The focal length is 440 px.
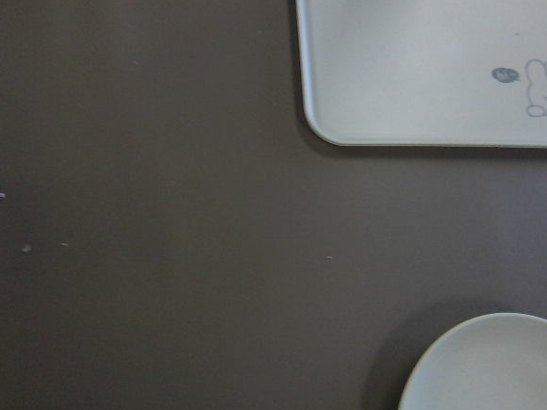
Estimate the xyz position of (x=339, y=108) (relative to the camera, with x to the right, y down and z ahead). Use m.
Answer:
(0.060, -0.087, 0.400)

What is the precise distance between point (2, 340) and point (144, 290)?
0.358 feet

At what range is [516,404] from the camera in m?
0.342

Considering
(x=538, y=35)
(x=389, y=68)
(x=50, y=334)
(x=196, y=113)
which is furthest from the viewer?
(x=538, y=35)

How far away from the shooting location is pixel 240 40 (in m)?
0.417

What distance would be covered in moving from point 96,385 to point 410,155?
1.055ft

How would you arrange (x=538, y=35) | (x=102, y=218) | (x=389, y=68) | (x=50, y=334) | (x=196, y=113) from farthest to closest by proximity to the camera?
1. (x=538, y=35)
2. (x=389, y=68)
3. (x=196, y=113)
4. (x=102, y=218)
5. (x=50, y=334)

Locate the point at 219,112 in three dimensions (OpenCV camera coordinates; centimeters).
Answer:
(-4.8, -8.3, 39.5)

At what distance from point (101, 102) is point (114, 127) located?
0.027m

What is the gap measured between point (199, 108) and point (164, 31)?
8.5 cm

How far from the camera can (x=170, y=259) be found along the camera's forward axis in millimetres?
356

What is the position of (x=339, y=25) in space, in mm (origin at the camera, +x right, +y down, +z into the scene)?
(64, -174, 427)

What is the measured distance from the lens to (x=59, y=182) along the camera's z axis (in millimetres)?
366

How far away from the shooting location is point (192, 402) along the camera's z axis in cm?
32.8

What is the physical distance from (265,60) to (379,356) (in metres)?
0.281

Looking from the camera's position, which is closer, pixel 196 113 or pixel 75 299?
pixel 75 299

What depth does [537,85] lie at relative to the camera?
16.98 inches

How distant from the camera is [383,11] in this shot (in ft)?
1.434

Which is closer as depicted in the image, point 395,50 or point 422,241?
point 422,241

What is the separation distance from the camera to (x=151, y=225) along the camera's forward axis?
36.3cm

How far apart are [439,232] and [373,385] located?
0.461ft

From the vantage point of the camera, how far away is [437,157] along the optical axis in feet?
1.316

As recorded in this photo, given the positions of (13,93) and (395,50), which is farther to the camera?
(395,50)
